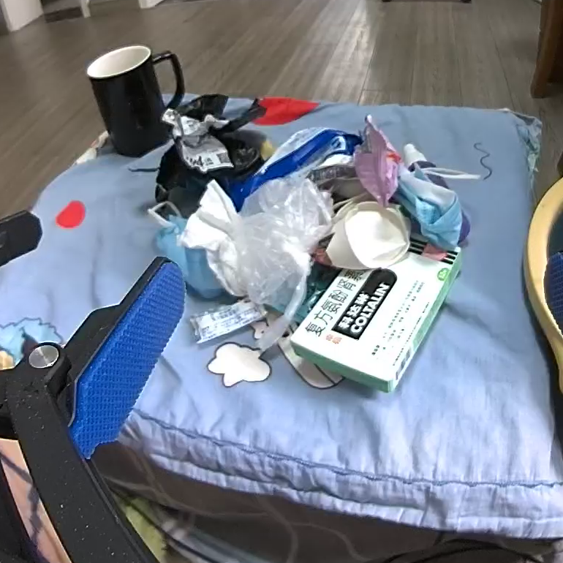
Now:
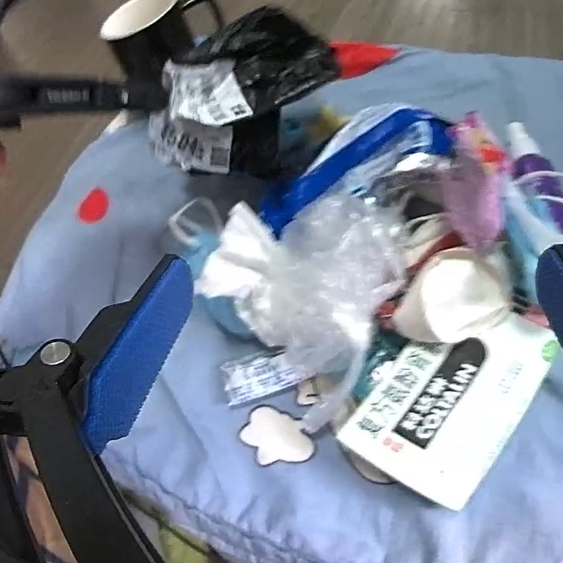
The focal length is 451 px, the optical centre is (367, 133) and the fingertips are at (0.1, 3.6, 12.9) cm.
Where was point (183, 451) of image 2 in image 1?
[161, 384]
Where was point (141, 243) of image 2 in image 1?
[117, 241]
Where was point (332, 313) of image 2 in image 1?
[283, 244]
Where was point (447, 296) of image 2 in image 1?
[364, 235]
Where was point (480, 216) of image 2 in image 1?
[381, 173]
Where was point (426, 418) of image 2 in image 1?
[356, 319]
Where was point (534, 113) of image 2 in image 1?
[425, 140]
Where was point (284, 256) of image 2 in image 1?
[245, 217]
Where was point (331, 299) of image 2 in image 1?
[282, 234]
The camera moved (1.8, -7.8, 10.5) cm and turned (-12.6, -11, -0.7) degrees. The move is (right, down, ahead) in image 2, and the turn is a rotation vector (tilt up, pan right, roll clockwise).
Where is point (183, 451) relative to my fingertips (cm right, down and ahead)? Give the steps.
Match in image 1: (161, 384)
Lens distortion: too large to triangulate
Depth ≈ 20.0 cm
Right of the camera ≈ -10.8 cm
Down from the camera ≈ 18.8 cm
Offset = (right, down, depth) − fingertips = (-10.8, 18.8, 20.0) − (0.1, 3.6, 12.9) = (-10.9, 15.2, 7.1) cm
Would closing now pinch that exact spot? no
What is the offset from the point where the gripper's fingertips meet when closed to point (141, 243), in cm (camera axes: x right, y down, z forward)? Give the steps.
Match in image 1: (117, 241)
Lens distortion: noticeable, but triangulation still works here
With the camera's turn undone = (117, 241) rotated by (12.6, 11, 0.7) degrees = (225, 133)
Shift in y = 133 − 243 = -110 px
Pixels from centre = 133 − 133 = 0 px
Depth = (focal length × move down − pixels from centre × move ahead) ÷ shift = (451 × (-7.8) − 0 × 10.5) ÷ (-110) = (-3517.8 − 0) ÷ (-110) = -3517.8 ÷ (-110) = 32.0 cm
Right of the camera ≈ -18.0 cm
Down from the camera ≈ 8.8 cm
Offset = (right, down, depth) − fingertips = (-18.0, 8.8, 32.0) − (0.1, 3.6, 12.9) = (-18.1, 5.2, 19.1) cm
Would closing now pinch that exact spot? no
